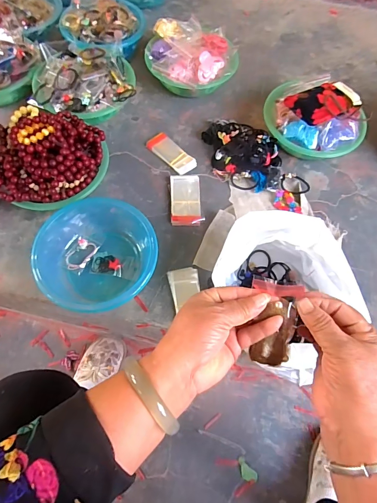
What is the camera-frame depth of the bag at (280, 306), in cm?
32.4
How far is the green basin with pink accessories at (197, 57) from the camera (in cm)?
86.2
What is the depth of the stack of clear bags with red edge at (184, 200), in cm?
73.4
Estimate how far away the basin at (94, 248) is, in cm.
64.8
